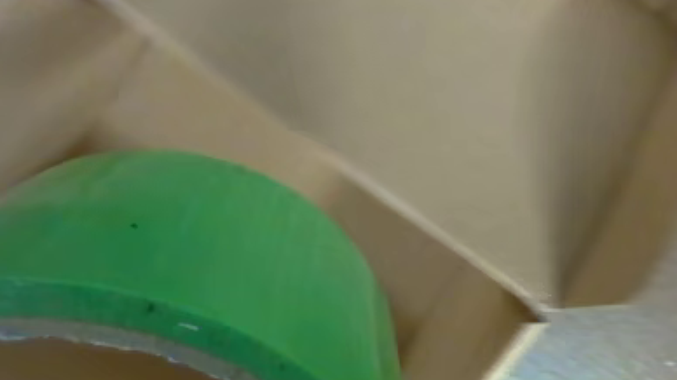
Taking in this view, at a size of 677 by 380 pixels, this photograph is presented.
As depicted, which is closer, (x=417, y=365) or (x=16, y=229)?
(x=16, y=229)

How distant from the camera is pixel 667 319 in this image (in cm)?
26.7

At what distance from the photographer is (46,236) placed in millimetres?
70

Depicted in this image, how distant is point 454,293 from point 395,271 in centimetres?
3.1

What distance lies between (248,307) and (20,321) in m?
0.023

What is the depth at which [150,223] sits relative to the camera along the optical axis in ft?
0.245

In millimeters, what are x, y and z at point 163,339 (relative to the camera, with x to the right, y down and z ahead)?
(-19, 16, 62)

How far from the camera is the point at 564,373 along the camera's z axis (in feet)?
0.902

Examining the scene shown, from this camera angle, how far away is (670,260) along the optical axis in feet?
0.865

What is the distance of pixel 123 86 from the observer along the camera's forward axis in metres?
0.274

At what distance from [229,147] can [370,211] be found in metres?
0.073

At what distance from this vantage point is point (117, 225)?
2.86 inches

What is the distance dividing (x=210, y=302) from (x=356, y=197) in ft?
0.686

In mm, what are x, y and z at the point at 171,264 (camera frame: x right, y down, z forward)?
(-19, 9, 68)

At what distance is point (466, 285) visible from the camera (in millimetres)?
268

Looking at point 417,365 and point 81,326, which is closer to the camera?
point 81,326

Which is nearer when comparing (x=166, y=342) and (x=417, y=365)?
(x=166, y=342)

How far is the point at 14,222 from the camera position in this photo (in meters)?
0.075

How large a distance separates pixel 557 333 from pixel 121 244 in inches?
9.98

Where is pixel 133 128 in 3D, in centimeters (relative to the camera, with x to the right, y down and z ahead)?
(-9.5, -2.8, 27.6)
